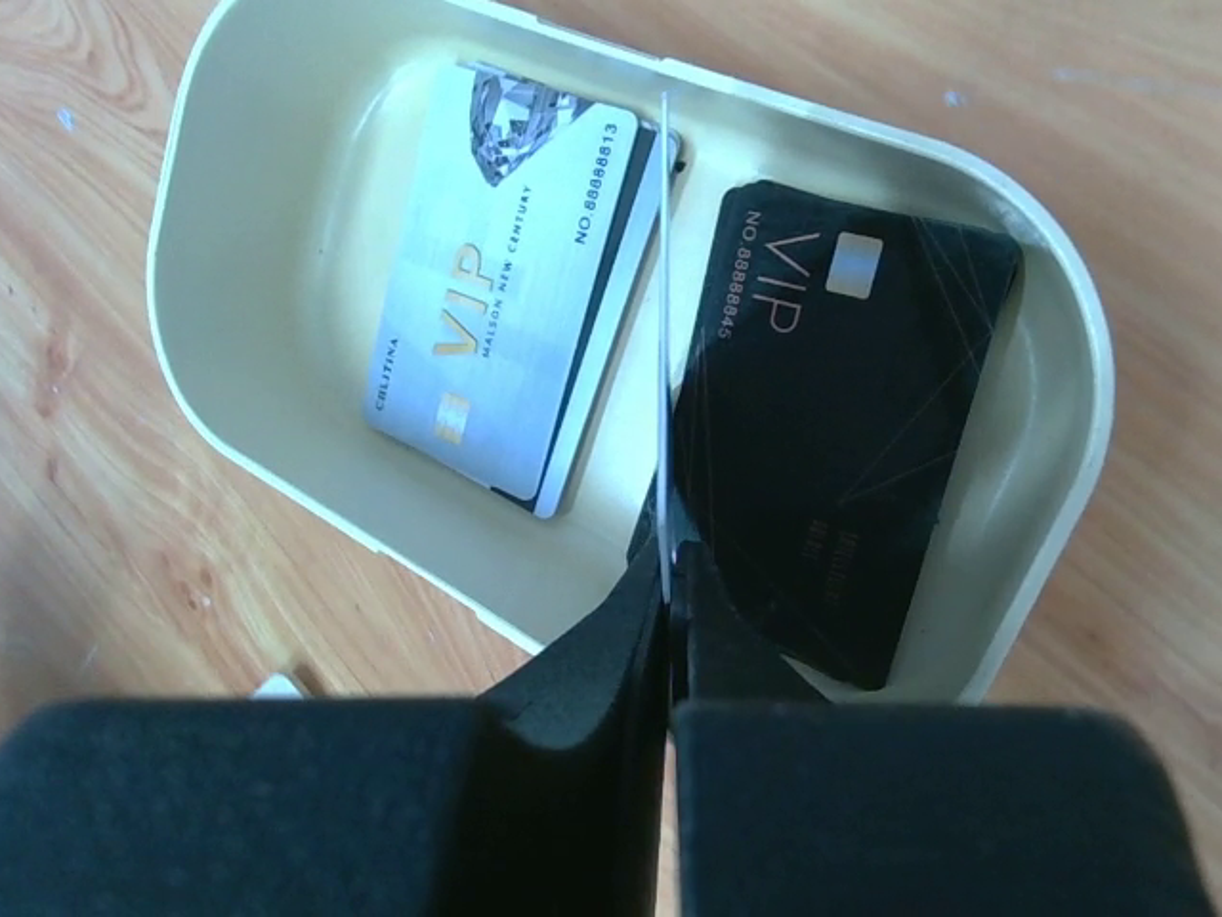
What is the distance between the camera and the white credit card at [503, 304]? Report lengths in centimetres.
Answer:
It's roughly 18.5 cm from the lens.
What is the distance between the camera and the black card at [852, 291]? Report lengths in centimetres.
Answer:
It's roughly 15.3 cm from the lens.
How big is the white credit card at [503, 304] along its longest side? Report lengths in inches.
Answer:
Roughly 3.5 in at its longest.
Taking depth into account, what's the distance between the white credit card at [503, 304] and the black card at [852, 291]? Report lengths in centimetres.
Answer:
Looks like 8.0 cm.
